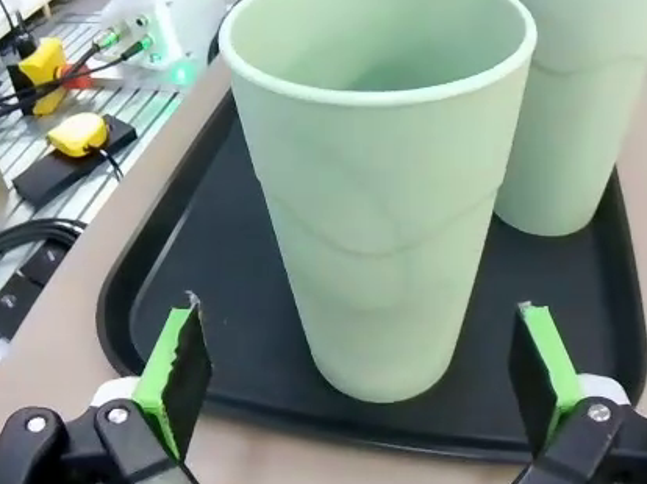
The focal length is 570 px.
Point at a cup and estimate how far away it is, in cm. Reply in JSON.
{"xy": [380, 74], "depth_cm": 20.1}
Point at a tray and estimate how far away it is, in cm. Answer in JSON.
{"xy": [207, 244], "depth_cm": 30.8}
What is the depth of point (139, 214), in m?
0.329
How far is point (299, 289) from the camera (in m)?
0.194
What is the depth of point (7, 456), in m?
0.083
